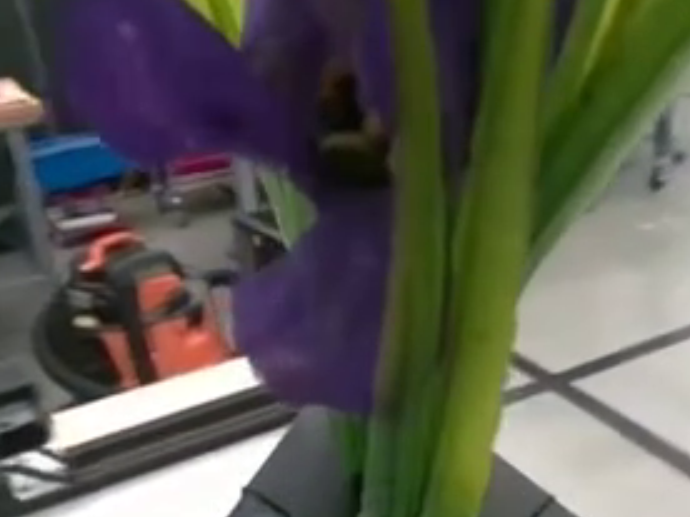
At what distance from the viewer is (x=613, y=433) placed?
2260 mm

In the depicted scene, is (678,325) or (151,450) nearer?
(151,450)

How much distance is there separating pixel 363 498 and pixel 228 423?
0.797 meters

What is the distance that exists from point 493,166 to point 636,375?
104.16 inches

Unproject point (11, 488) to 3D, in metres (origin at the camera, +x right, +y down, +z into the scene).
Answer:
(-0.325, 0.224, 0.759)

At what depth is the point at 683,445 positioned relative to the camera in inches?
85.76

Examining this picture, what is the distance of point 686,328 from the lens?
9.119 ft

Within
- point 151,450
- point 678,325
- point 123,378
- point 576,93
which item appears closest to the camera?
point 576,93

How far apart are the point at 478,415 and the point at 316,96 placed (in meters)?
0.032

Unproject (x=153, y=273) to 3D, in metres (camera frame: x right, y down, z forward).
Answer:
(-0.549, 0.044, 2.283)

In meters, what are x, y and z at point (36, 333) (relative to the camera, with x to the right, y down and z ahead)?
(-0.895, 0.218, 2.282)

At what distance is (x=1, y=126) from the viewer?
268.2 cm

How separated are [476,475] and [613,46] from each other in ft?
0.130

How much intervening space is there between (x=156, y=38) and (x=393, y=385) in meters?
0.039

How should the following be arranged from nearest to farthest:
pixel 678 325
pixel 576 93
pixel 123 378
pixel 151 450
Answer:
pixel 576 93
pixel 151 450
pixel 123 378
pixel 678 325

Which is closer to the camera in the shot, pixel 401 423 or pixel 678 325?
pixel 401 423

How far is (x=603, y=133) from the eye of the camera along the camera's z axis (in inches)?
2.77

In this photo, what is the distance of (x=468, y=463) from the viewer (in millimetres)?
73

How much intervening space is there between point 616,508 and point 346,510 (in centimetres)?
209.1

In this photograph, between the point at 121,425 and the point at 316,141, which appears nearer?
the point at 316,141

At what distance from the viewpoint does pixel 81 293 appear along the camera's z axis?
2272 millimetres

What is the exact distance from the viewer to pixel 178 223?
419.4cm

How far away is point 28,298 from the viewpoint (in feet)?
9.886
